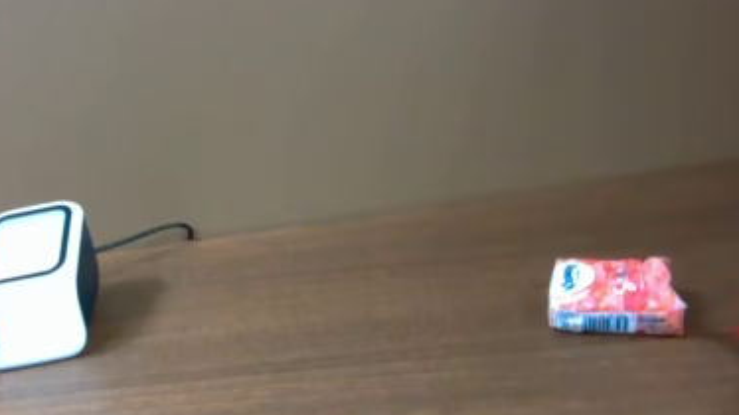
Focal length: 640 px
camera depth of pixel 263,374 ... 42 cm
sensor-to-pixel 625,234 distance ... 55 cm
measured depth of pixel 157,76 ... 56 cm
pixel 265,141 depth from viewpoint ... 60 cm
